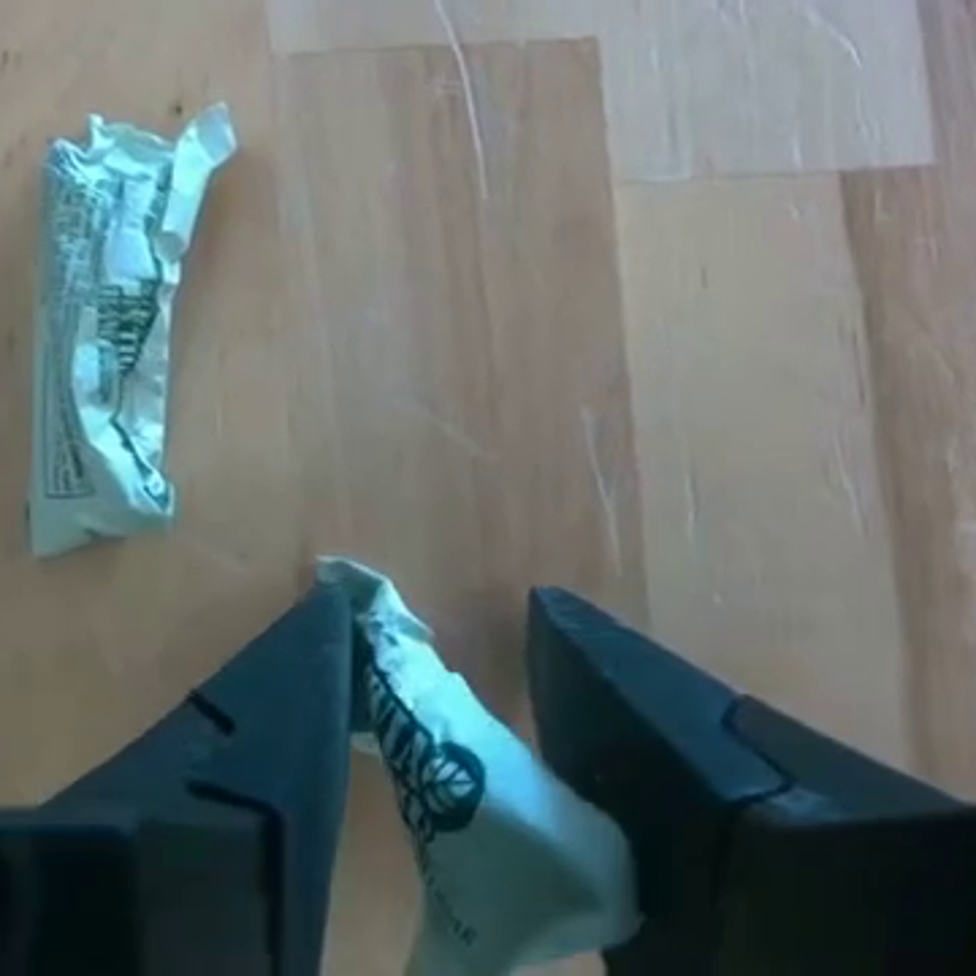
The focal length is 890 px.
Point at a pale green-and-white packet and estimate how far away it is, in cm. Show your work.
Location: (128, 177)
Opposite edges: (116, 534), (141, 131)
Size in pixels = √((141 - 116)² + (534 - 131)²) = 404 px
True size ≈ 4.9 cm
Distance = focal length × true size / size in pixels = 890 × 4.9 / 404 = 10.8 cm
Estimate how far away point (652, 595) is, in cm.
10.6
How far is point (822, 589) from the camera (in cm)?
10.6
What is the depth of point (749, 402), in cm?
10.8
